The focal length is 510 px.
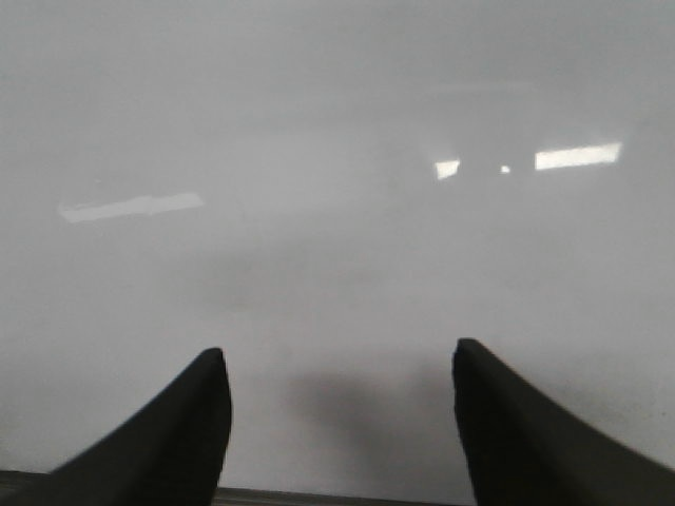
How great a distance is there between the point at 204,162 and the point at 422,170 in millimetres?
79

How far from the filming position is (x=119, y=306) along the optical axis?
0.209 metres

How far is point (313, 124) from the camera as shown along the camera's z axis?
6.88 inches

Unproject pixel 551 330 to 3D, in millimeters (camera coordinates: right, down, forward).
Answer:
(67, 28, 166)

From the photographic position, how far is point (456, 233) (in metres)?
0.168

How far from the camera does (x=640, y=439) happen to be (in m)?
0.164

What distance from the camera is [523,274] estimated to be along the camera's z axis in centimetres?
16.6

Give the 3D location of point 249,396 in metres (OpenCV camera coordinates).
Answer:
(-0.036, 0.060, 0.201)

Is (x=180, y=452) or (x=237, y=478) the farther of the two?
(x=237, y=478)

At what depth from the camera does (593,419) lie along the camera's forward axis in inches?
6.59

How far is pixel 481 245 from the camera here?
16.7 cm

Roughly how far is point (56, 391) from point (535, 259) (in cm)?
20.9

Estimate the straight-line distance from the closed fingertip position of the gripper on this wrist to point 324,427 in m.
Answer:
0.088

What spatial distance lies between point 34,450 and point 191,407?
0.663 ft

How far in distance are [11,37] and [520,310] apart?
21.7cm

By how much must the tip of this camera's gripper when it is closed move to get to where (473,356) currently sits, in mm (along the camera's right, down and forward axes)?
(26, -9, -13)

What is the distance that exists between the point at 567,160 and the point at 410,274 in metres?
0.060

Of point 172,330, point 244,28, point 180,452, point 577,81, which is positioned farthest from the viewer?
point 172,330

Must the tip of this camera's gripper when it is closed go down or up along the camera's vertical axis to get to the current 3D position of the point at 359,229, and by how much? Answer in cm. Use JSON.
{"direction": "up", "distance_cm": 3.6}

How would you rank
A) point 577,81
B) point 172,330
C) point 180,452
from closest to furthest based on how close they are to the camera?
point 180,452 < point 577,81 < point 172,330

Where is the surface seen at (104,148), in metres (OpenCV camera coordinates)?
(-0.091, -0.036, 0.199)

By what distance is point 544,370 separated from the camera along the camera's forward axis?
16.8 cm

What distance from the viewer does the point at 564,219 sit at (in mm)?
160

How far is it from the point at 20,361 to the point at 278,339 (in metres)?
0.130

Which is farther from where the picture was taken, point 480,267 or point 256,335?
point 256,335

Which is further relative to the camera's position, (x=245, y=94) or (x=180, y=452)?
(x=245, y=94)

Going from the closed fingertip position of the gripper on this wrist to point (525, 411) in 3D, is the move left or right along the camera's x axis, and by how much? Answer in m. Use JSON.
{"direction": "right", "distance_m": 0.029}
